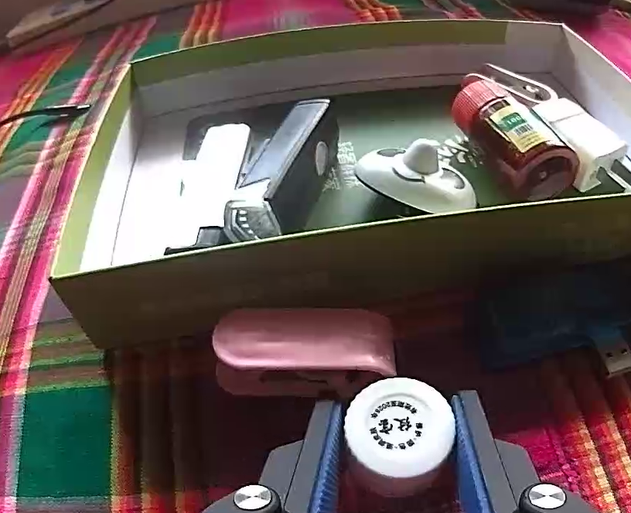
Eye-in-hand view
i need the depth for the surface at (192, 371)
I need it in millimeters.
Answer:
140 millimeters
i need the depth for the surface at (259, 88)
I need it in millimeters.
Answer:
238 millimeters
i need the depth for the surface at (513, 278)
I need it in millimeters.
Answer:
146 millimeters
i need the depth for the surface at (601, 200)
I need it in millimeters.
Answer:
127 millimeters
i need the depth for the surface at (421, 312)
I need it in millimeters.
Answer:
147 millimeters
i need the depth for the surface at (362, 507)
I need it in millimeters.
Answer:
109 millimeters
